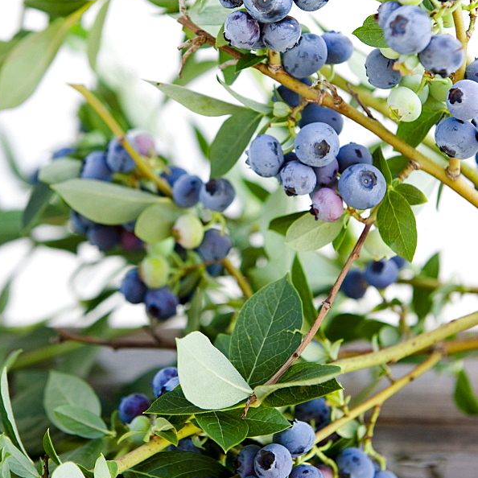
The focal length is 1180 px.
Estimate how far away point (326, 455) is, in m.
0.406
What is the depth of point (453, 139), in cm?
34.7
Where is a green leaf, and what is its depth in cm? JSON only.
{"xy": [187, 475], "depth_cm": 36.5}
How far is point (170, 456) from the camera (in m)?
0.369
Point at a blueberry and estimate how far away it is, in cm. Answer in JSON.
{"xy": [362, 186], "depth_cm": 35.2}
